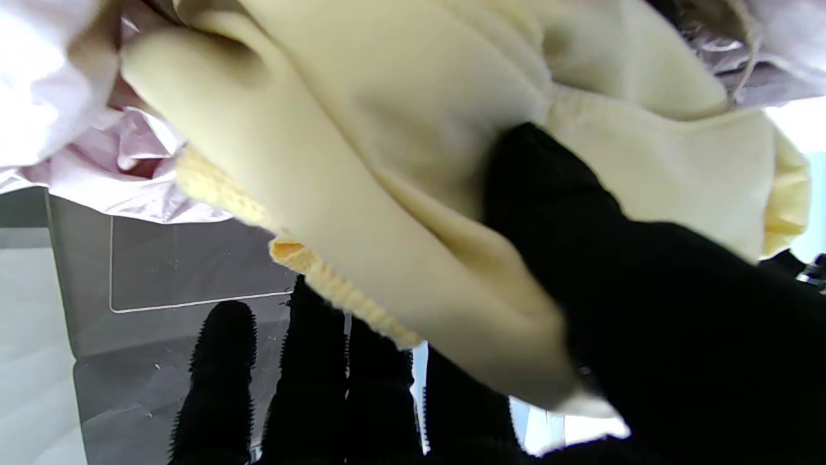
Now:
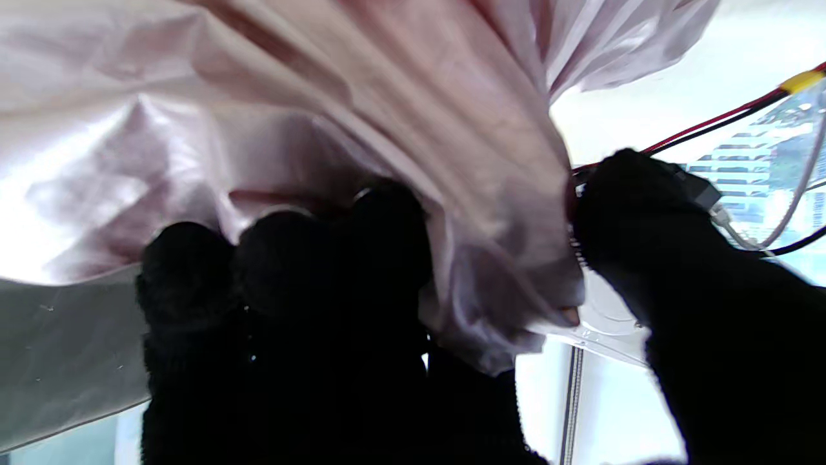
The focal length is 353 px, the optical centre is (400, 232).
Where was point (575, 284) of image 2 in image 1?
moved
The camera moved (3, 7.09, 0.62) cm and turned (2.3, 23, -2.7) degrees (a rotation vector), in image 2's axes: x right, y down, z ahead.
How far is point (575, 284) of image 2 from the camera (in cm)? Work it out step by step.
Same point in image 1: it moved, so can't triangulate
Depth by eye ≈ 7.9 cm
